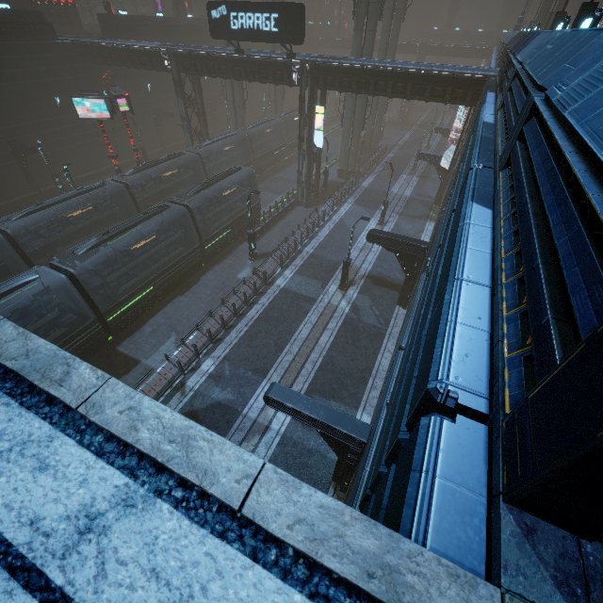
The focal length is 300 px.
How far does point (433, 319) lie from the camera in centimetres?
356

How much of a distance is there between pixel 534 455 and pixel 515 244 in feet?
8.32

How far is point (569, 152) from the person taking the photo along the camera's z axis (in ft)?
8.32

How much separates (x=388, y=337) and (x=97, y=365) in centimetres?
1661

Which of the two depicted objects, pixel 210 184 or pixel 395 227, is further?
pixel 395 227

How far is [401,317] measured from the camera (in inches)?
780

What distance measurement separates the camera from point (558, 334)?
1761 millimetres

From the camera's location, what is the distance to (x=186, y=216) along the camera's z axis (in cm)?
2027

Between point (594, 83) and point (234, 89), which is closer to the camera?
point (594, 83)

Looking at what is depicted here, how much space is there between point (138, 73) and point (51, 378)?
49.7 meters

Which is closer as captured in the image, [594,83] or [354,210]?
[594,83]

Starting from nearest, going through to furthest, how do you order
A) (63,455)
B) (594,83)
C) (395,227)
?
(63,455)
(594,83)
(395,227)

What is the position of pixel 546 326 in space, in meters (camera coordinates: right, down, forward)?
(1.51, 0.15, 1.86)

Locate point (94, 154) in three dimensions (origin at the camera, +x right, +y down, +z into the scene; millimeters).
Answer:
(-24951, -17790, 36375)

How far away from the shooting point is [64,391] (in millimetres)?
2031

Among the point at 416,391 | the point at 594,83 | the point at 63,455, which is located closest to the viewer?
the point at 63,455

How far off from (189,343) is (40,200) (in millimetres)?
27866

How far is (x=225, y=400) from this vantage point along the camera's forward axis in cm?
1509

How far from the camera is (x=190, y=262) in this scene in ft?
70.1

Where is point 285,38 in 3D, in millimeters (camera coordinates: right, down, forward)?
(-1060, -17960, 20562)

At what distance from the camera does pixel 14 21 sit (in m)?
27.1

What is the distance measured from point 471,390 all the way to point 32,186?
43275mm

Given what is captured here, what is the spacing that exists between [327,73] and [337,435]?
2542 centimetres
